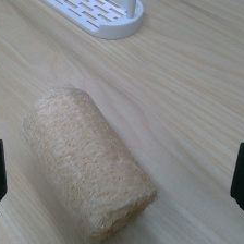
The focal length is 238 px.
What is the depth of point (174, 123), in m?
0.19
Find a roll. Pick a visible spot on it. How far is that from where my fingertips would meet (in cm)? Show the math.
Where the fingertips would meet: at (113, 144), depth: about 11.2 cm
Roll: at (88, 161), depth: about 11.7 cm
Forward = object depth - fingertip depth = 11.7 - 11.2 = 0.5 cm
Right of the fingertips: about -1.2 cm
Down from the fingertips: about 0.9 cm
Straight-line distance = sqrt(forward^2 + right^2 + down^2) = sqrt(0.5^2 + (-1.2)^2 + 0.9^2) = 1.6 cm
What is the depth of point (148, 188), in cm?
11.5
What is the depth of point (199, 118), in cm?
19.0
